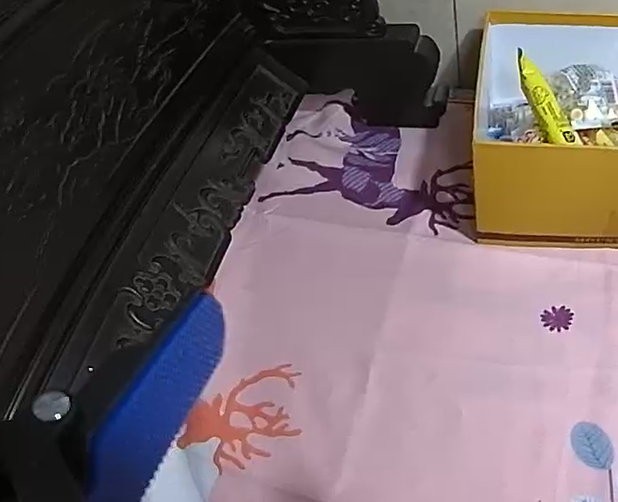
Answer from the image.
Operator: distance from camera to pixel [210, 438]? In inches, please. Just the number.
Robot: 16.3
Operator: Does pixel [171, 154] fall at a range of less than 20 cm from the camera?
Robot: No
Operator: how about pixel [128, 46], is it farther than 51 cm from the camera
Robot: No
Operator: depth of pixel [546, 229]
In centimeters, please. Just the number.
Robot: 43.1
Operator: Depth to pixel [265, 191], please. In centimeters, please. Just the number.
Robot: 58.6
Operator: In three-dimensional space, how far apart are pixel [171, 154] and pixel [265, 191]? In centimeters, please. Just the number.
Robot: 14.7
